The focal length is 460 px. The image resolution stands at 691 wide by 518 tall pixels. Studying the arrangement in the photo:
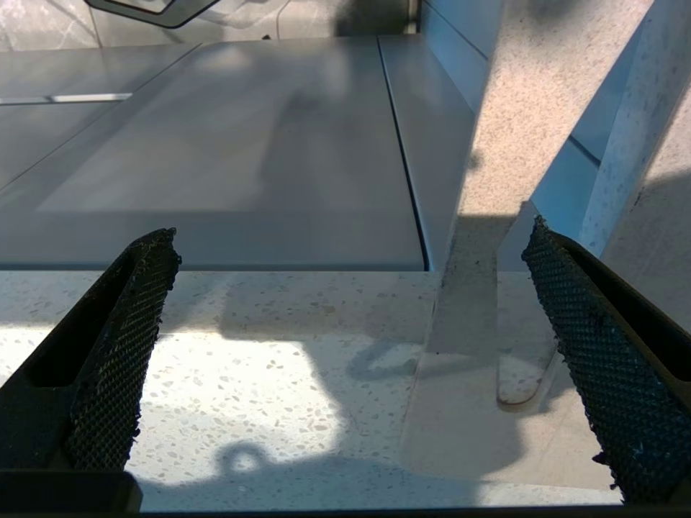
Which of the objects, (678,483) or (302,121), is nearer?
(678,483)

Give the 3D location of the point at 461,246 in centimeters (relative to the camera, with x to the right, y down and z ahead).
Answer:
(3.3, -0.4, 13.9)

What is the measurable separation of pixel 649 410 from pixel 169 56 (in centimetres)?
76.6

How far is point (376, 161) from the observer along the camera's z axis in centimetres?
34.7

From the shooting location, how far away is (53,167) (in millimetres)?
347

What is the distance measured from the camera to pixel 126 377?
0.083m

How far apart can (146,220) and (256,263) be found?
0.089 m

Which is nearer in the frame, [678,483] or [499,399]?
[678,483]

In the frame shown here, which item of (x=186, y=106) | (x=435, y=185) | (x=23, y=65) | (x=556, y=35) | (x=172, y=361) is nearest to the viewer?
(x=556, y=35)

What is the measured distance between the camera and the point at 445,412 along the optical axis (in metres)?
0.183

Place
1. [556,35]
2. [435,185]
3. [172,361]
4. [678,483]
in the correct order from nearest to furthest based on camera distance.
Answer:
[678,483] → [556,35] → [172,361] → [435,185]

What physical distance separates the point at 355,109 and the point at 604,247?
0.342m

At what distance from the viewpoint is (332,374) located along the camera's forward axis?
0.180 m

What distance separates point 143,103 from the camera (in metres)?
0.486

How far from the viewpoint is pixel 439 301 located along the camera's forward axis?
152 mm

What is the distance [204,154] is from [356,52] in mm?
384

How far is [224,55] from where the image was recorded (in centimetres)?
67.2

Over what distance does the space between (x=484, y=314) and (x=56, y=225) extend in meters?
0.258

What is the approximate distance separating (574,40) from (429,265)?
14.3 centimetres

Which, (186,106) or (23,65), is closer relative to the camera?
(186,106)

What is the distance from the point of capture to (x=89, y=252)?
25.1 cm

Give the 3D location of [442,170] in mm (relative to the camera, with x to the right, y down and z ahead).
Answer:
(66, -62, 331)

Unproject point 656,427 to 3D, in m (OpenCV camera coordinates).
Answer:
(0.049, 0.027, 0.077)
